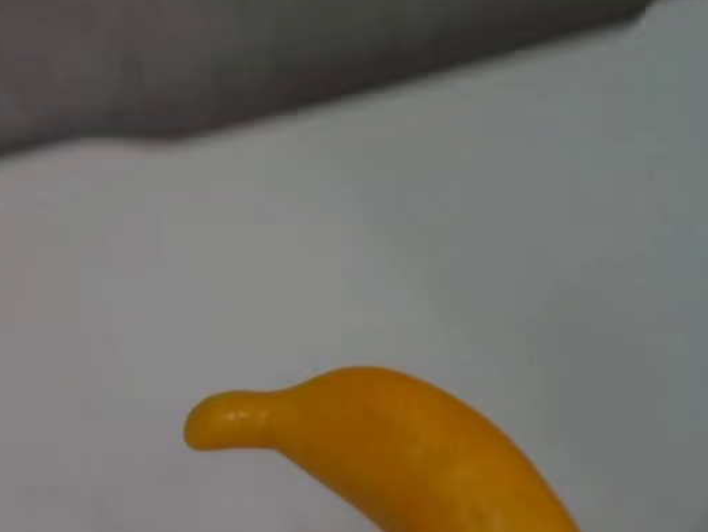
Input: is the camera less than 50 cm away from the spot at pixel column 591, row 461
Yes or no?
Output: Yes.
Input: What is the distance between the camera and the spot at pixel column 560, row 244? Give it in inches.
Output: 15.2 in.
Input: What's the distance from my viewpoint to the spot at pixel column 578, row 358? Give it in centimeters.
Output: 34.5 cm.
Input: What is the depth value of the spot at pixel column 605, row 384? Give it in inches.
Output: 13.3 in.
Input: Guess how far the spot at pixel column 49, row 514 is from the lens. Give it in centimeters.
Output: 29.4 cm.
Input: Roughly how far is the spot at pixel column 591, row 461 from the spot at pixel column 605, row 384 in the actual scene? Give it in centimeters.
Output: 3.7 cm.
